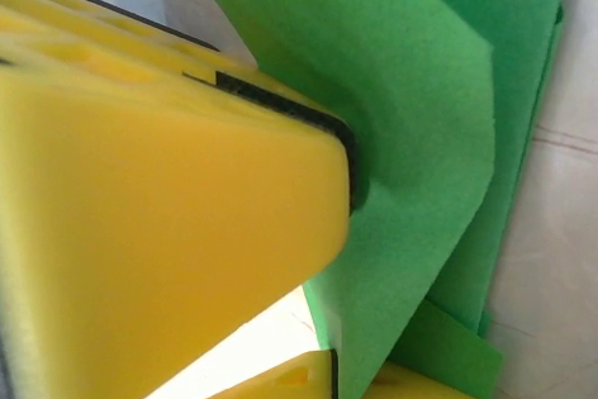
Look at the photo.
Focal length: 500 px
Query: Say the move that gets the fingers lined up with the paper located at (427, 76). Report lengths in centimetres. Return JSON. Count right and down as positive.
Result: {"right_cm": 1.0, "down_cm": -5.9}
